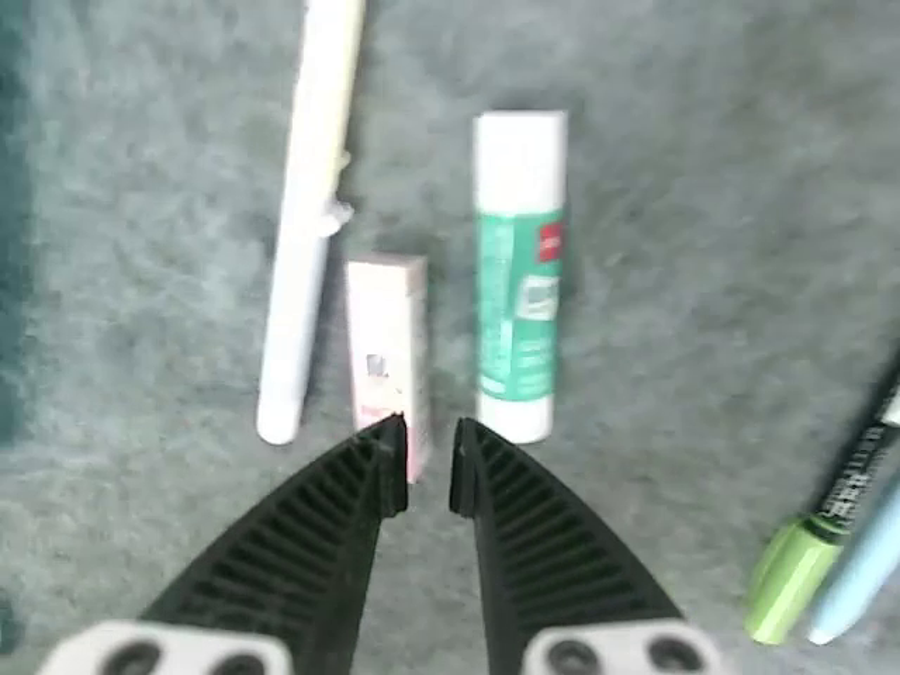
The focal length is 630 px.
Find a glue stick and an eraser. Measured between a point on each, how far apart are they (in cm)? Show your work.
Glue stick: at (521, 274), depth ≈ 15.0 cm
Eraser: at (387, 345), depth ≈ 15.9 cm
Difference in the image plane ≈ 3.7 cm
Depth difference = 15.9 - 15.0 = 0.9 cm
Total distance = √(difference in the image plane² + depth difference²) = √(3.7² + 0.9²) = 3.8 cm
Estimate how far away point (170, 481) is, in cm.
19.2
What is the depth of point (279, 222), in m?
0.17
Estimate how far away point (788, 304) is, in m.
0.17
